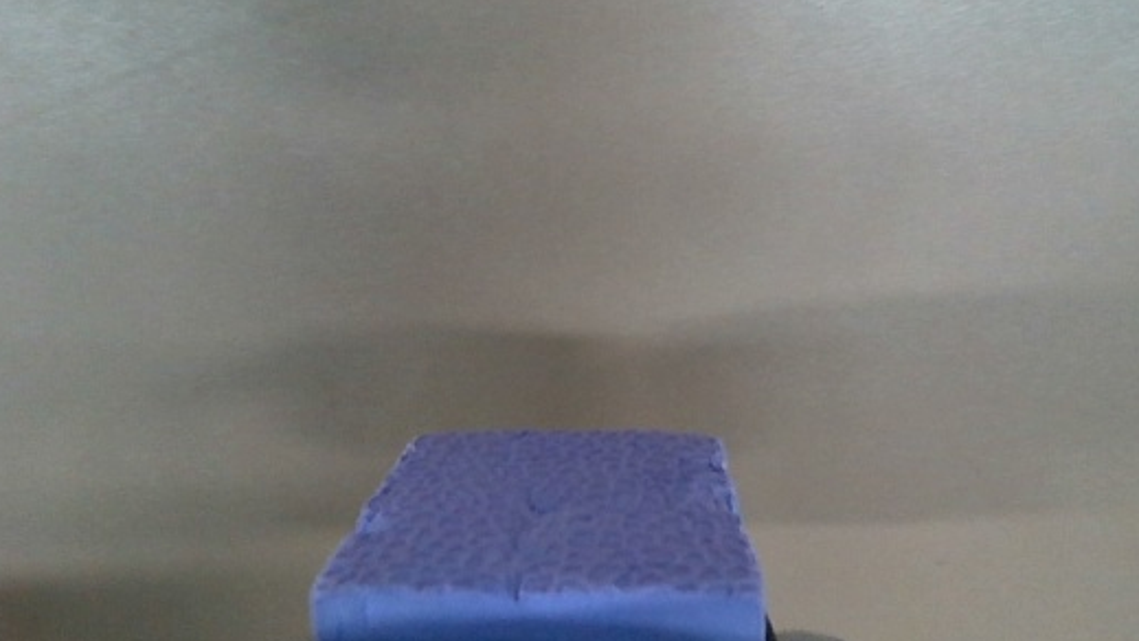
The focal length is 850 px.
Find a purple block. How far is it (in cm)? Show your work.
Position in the image: (540, 624)
Edges: (314, 612), (764, 612)
Size in the image = 764 − 314 = 450 px
True size ≈ 5.7 cm
Depth = focal length × true size / size in the image = 850 × 5.7 / 450 = 10.8 cm
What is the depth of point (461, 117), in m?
0.206
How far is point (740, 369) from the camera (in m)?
0.223
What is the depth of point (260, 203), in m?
0.216
